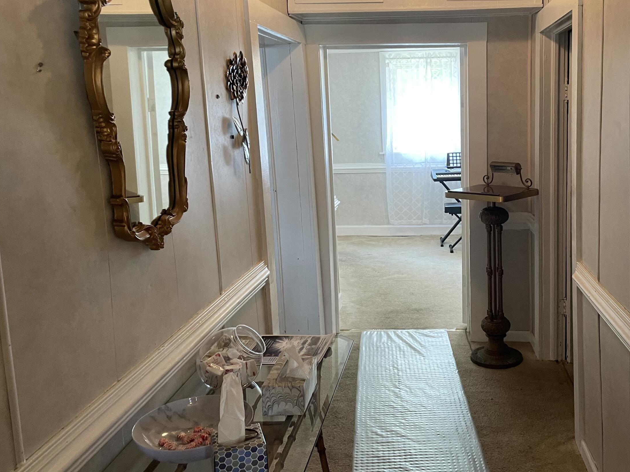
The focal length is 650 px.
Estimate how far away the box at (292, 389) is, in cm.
200.3
